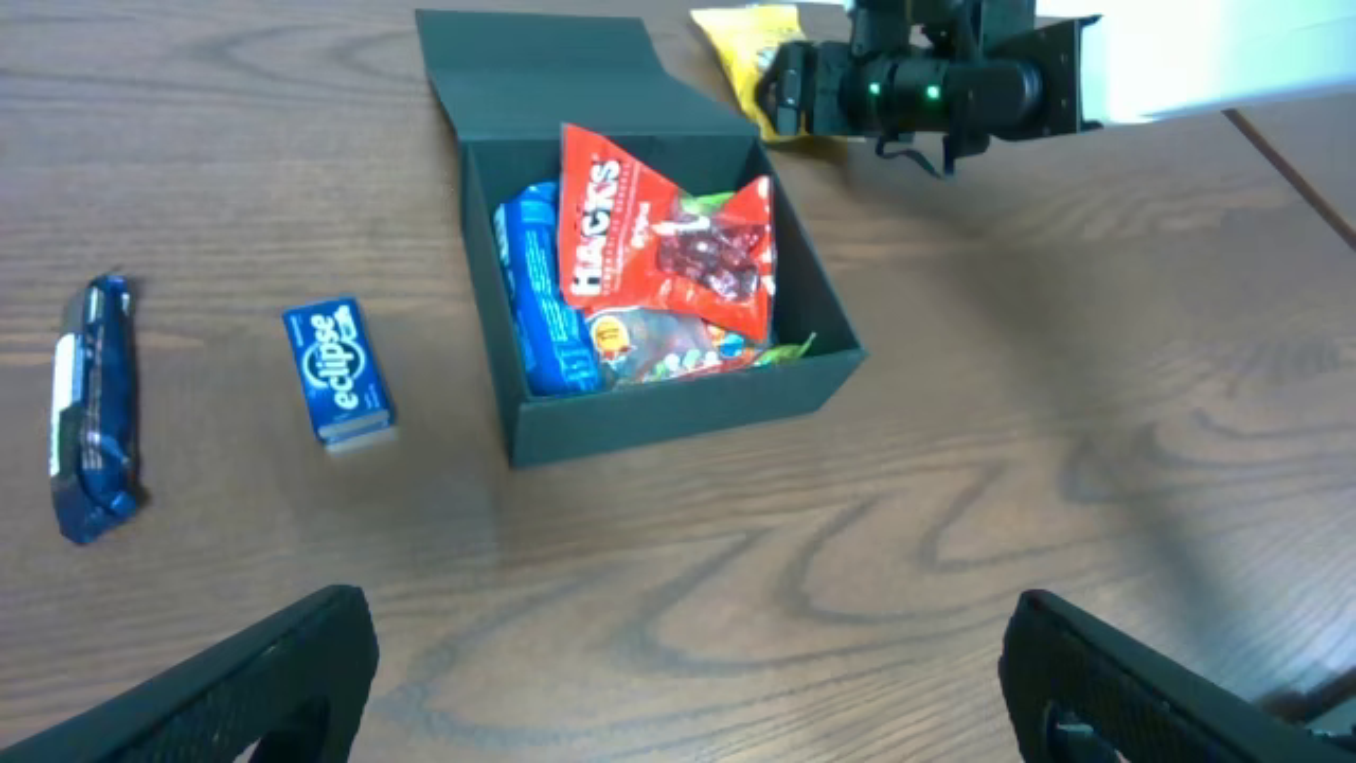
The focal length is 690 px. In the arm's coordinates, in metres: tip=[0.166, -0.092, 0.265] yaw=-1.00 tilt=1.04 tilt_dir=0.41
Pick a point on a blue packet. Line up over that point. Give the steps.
Blue packet: pixel (92, 446)
Going straight down, the gripper lands at: (527, 754)
Offset right in the picture: about -0.220 m
Offset up in the picture: about 0.122 m
Picture right, in the arm's axes = (cos(yaw), sin(yaw)) = (cos(-1.00), sin(-1.00)) = (0.540, -0.841)
Picture up, in the arm's axes = (-sin(yaw), cos(yaw)) = (0.841, 0.540)
Move = offset right * picture right + offset up * picture up = -0.220 * (0.540, -0.841) + 0.122 * (0.841, 0.540) = (-0.016, 0.251) m
New position = tip + move = (0.166, -0.092) + (-0.016, 0.251) = (0.150, 0.159) m
Distance to move = sqrt((-0.016)^2 + 0.251^2) = 0.252 m
Already lined up (within 0.02 m)? 0.252 >= 0.02, so no
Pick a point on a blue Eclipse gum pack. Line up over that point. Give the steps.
Blue Eclipse gum pack: pixel (331, 350)
Going straight down, the gripper lands at: (527, 754)
Offset right in the picture: about -0.131 m
Offset up in the picture: about 0.191 m
Picture right, in the arm's axes = (cos(yaw), sin(yaw)) = (cos(-1.00), sin(-1.00)) = (0.540, -0.841)
Picture up, in the arm's axes = (-sin(yaw), cos(yaw)) = (0.841, 0.540)
Move = offset right * picture right + offset up * picture up = -0.131 * (0.540, -0.841) + 0.191 * (0.841, 0.540) = (0.090, 0.213) m
New position = tip + move = (0.166, -0.092) + (0.090, 0.213) = (0.256, 0.121) m
Distance to move = sqrt(0.090^2 + 0.213^2) = 0.231 m
Already lined up (within 0.02 m)? 0.231 >= 0.02, so no
